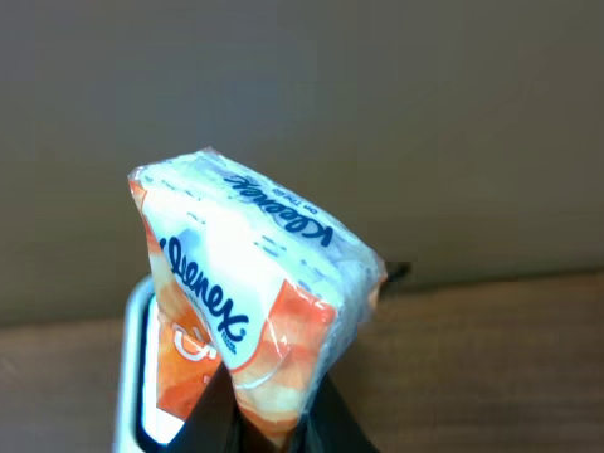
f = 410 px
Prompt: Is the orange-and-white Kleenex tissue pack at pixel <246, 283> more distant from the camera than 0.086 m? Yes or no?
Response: no

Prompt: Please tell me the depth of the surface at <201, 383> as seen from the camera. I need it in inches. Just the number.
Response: 3.5

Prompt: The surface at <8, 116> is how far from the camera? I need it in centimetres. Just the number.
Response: 20.5

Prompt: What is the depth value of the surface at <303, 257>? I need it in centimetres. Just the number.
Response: 6.9

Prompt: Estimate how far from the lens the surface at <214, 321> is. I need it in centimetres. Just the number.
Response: 7.1

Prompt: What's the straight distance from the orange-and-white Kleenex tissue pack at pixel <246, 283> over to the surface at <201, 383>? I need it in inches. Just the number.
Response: 1.4

